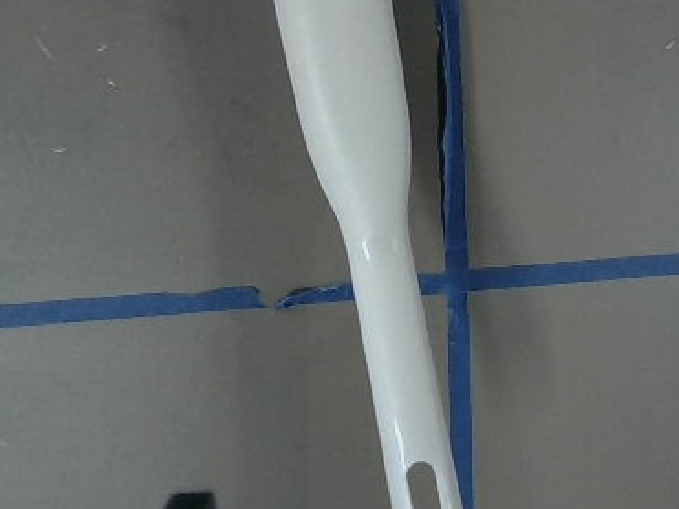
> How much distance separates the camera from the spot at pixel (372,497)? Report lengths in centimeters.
Approx. 39 cm.
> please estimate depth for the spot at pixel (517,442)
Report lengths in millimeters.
Approx. 385 mm.
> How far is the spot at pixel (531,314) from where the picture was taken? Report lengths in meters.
Approx. 0.37 m.
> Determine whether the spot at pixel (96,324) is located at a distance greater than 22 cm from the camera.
Yes.
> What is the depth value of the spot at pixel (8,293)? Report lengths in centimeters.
Approx. 36 cm.
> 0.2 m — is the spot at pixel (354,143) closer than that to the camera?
No.
